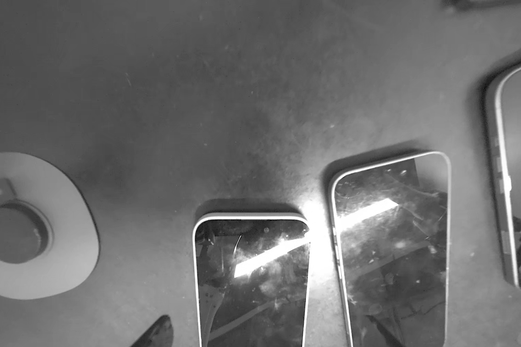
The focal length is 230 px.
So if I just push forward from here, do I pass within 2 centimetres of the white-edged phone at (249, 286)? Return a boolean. False
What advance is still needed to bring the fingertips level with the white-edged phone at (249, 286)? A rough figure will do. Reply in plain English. Around 5 centimetres to go.
